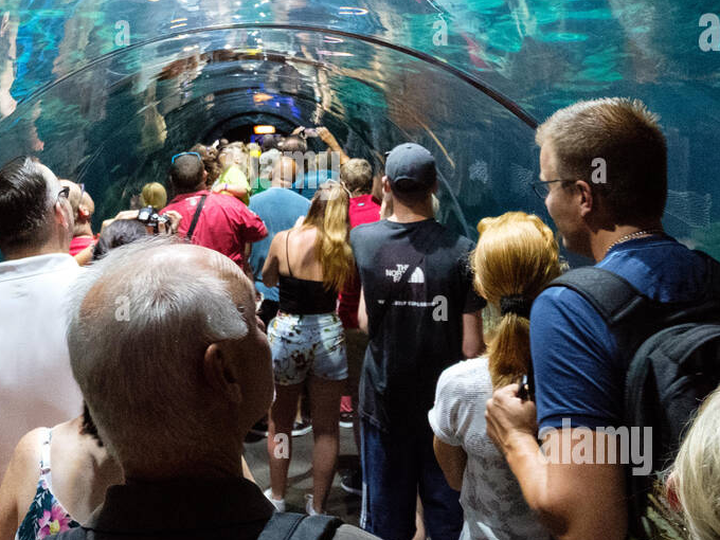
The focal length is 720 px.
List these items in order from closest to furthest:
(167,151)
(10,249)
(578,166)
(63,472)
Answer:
1. (63,472)
2. (578,166)
3. (10,249)
4. (167,151)

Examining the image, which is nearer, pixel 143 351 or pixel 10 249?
pixel 143 351

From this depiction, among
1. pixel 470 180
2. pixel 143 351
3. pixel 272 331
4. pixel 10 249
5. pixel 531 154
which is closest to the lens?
pixel 143 351

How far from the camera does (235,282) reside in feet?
4.57

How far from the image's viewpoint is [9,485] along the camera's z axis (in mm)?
1864

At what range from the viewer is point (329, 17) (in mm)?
7067

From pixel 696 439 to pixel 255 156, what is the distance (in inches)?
594

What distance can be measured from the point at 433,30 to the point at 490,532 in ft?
15.9

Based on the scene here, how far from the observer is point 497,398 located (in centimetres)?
223

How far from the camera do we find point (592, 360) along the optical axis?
6.05ft

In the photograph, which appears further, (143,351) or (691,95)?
(691,95)

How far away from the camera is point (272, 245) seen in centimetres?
488

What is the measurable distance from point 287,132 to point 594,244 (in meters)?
20.3

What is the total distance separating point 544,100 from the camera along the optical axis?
6476mm

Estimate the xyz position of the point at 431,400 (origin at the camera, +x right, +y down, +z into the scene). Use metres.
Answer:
(0.36, 0.68, 3.92)

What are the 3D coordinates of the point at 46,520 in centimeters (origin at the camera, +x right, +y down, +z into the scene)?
(-79, 62, 178)

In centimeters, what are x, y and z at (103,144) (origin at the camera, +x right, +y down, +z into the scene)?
(-373, -182, 1005)

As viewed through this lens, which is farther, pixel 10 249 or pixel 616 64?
pixel 616 64

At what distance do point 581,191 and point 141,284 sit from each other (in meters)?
1.36

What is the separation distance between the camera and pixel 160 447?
49.6 inches

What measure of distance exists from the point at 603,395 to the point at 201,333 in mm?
1038

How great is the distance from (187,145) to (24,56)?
10.4 meters

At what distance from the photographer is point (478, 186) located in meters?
8.44
